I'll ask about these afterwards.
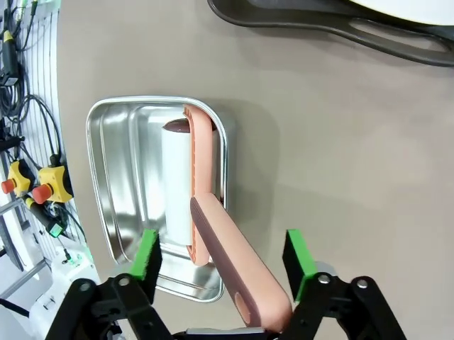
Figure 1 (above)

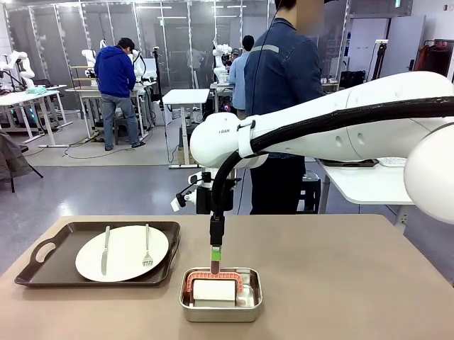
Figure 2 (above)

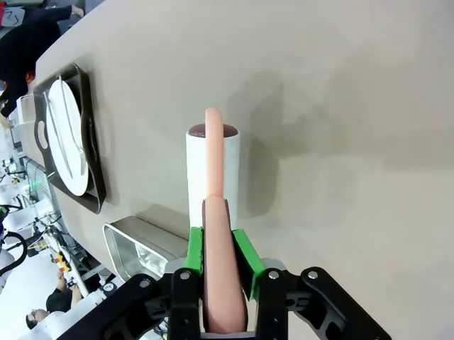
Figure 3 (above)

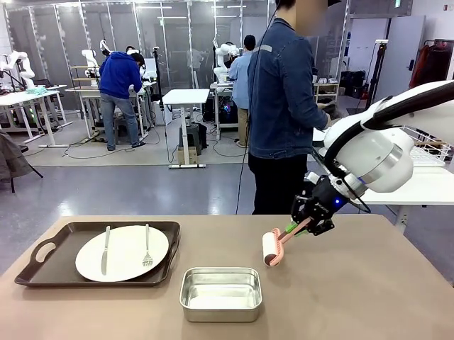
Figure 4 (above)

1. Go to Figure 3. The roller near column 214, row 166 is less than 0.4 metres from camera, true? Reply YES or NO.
YES
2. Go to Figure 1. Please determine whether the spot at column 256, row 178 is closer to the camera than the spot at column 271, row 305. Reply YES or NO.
NO
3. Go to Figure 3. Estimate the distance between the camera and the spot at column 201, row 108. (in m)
0.257 metres
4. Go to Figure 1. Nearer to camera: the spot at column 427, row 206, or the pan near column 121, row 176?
The spot at column 427, row 206
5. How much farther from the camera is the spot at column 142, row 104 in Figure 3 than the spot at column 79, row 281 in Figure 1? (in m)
0.214 metres
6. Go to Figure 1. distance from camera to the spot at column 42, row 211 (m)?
0.565 metres
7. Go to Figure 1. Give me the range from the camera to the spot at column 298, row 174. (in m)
0.211 metres
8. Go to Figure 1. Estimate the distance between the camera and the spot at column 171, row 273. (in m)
0.252 metres
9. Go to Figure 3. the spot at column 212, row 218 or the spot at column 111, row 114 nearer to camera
The spot at column 212, row 218
